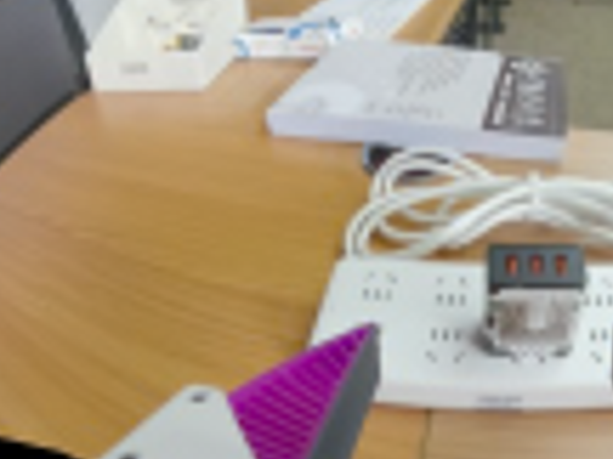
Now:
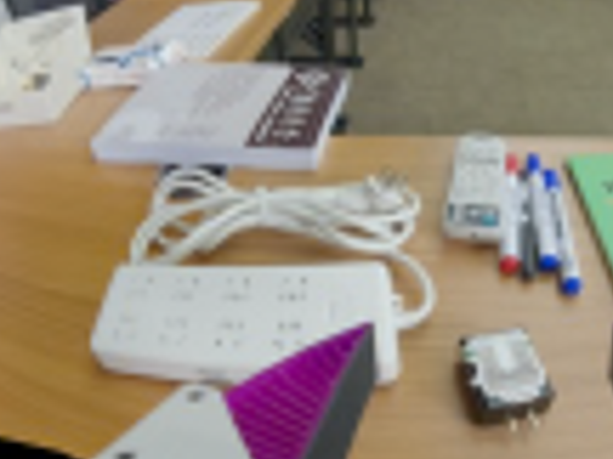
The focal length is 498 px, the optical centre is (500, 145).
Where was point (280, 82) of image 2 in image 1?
[496, 67]
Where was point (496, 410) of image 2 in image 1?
out of view
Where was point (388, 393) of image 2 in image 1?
out of view
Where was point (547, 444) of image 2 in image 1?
out of view
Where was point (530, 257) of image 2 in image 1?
out of view
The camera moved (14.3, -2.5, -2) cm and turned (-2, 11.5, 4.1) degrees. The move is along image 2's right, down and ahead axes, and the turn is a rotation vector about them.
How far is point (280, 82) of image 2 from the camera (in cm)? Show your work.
Same point in image 1: (496, 67)
Lens distortion: too large to triangulate
Estimated depth ≈ 55.6 cm
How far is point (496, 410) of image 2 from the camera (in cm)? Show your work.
Same point in image 1: out of view, so can't triangulate
Estimated depth ≈ 25.7 cm
